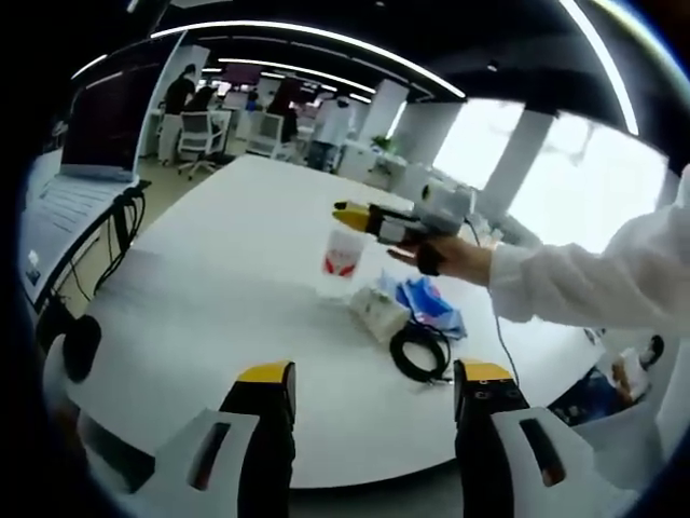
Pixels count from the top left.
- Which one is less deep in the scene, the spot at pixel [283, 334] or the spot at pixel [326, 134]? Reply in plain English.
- The spot at pixel [283, 334], it seems.
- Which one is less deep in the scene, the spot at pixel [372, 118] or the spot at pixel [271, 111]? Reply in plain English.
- The spot at pixel [271, 111], it seems.
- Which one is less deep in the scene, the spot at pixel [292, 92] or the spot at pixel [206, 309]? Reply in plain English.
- The spot at pixel [206, 309], it seems.
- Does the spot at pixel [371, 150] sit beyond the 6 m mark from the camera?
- No
